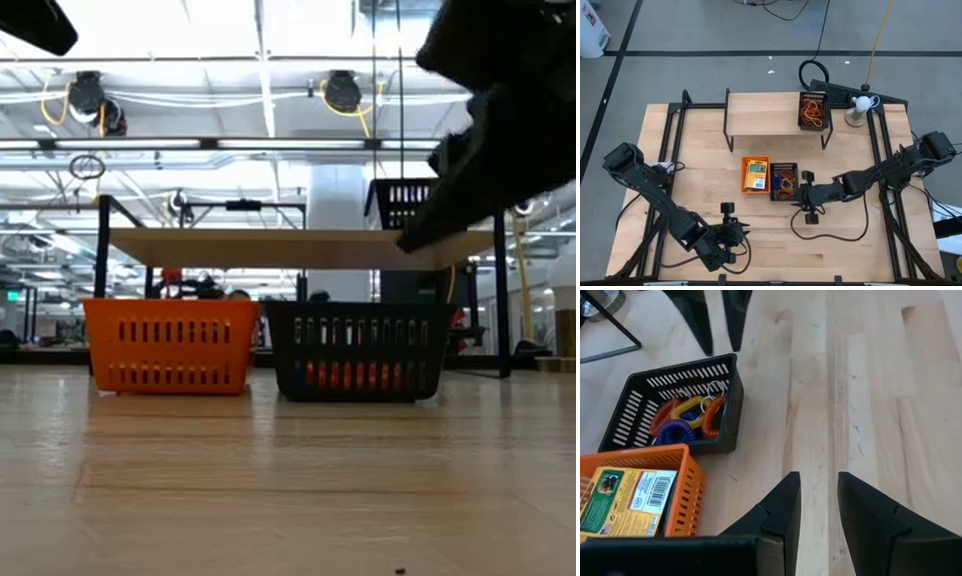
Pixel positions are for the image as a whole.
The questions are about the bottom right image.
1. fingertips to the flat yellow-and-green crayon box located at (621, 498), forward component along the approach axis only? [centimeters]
12.0 cm
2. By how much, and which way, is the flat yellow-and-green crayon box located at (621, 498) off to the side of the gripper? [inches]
Left by 7.2 in
